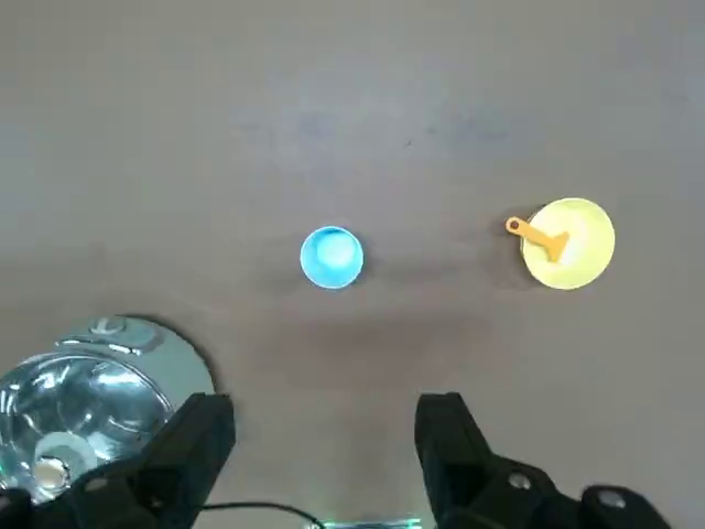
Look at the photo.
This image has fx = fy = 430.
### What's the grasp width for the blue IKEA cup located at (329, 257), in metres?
0.082m

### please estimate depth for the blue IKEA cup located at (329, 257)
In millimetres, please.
591mm

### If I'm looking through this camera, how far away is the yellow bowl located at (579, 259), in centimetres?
58.8cm

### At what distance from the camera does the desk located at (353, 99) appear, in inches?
22.1in

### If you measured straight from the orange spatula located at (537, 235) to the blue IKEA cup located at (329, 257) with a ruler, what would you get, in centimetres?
27.7cm

